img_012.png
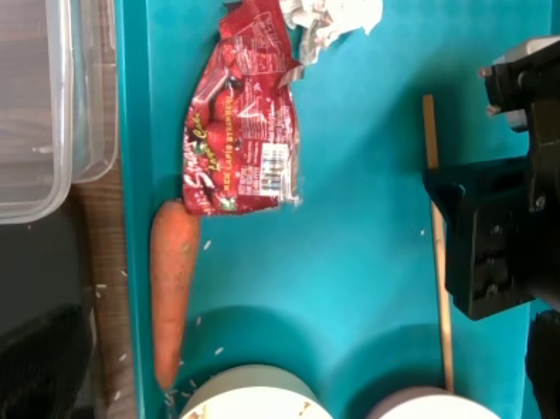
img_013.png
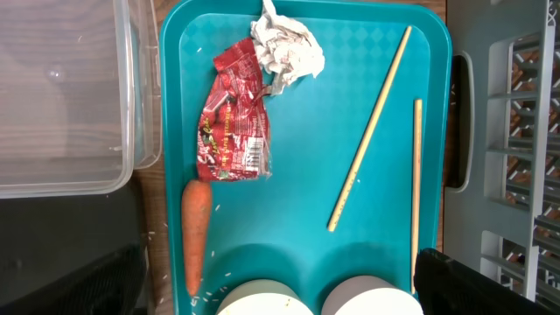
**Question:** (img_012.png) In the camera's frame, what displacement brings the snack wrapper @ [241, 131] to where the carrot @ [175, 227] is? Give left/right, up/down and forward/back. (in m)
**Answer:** 0.040 meters left, 0.058 meters down, 0.003 meters back.

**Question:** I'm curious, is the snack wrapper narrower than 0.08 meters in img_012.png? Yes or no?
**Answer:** Yes.

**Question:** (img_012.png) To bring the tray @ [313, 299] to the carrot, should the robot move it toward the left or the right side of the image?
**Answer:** Left.

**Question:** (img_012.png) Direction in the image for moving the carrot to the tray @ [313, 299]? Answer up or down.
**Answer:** Down.

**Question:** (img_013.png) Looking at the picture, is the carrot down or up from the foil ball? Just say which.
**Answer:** Down.

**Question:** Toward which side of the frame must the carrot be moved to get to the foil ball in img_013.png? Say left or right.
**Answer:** Right.

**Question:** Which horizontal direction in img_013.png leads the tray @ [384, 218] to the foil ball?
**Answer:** Left.

